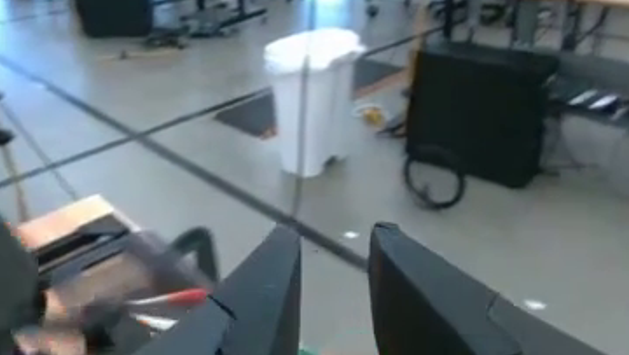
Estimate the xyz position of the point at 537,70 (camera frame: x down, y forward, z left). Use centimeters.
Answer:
(-43.8, 233.3, -90.7)

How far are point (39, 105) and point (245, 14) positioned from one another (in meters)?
2.080

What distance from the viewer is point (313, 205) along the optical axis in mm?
2500

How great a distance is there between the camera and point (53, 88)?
3.804 m

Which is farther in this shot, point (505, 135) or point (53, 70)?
point (53, 70)

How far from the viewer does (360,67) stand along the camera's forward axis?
397.0 cm

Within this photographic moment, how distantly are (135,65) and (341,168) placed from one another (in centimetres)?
219.7

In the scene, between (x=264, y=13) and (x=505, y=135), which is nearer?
(x=505, y=135)

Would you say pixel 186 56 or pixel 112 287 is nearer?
pixel 112 287

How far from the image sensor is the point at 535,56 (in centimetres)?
244.5

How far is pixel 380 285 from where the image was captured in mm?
103

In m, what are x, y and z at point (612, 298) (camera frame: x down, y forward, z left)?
(0.405, 1.978, -1.004)

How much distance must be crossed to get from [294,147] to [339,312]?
960mm

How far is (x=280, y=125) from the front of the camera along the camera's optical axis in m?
2.629

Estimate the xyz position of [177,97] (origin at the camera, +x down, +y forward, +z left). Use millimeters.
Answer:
(-528, 3643, 901)

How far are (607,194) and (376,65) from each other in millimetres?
1896

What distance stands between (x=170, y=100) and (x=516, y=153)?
7.023 ft

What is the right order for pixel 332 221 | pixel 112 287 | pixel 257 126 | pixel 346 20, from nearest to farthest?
pixel 112 287, pixel 332 221, pixel 257 126, pixel 346 20

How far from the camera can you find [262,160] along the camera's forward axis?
9.384ft

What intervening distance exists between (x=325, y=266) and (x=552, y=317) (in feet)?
2.555

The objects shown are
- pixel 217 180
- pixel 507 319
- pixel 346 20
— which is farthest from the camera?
pixel 346 20

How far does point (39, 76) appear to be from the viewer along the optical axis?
4018mm

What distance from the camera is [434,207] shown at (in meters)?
2.449
